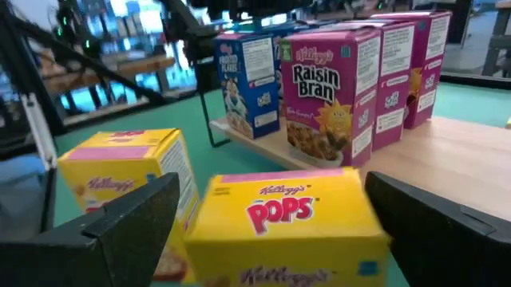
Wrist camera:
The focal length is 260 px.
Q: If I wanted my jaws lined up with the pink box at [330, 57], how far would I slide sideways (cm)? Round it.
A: 5 cm to the right
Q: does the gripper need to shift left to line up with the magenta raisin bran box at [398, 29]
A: no
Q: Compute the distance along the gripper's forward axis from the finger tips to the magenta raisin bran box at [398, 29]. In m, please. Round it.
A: ~0.14 m
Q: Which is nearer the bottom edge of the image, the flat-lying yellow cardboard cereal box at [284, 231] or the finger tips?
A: the flat-lying yellow cardboard cereal box at [284, 231]
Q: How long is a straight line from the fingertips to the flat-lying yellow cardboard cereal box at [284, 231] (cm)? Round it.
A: ~3 cm
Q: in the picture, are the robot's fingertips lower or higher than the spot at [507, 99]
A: lower
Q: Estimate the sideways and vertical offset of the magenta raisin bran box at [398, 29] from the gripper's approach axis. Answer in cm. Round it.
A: 11 cm to the right, then 7 cm up
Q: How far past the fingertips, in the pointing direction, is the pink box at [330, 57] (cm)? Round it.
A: ~11 cm
